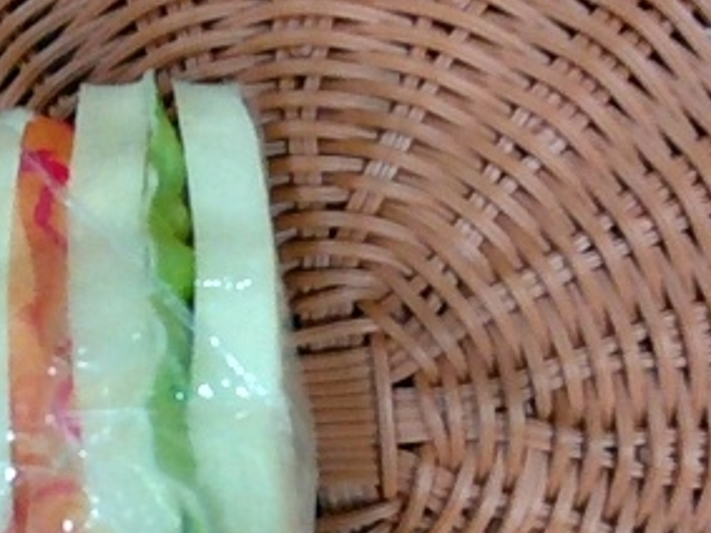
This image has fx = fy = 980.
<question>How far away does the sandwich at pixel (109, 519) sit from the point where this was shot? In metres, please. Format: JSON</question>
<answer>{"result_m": 0.112}</answer>
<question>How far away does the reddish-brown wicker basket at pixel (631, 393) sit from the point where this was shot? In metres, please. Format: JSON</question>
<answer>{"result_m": 0.174}</answer>
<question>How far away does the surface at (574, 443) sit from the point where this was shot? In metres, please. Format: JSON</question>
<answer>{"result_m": 0.175}</answer>
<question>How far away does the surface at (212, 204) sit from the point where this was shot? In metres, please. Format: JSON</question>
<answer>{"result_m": 0.140}</answer>
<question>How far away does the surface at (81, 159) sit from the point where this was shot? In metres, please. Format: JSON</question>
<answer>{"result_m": 0.140}</answer>
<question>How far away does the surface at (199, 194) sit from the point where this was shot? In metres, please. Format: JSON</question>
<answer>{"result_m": 0.140}</answer>
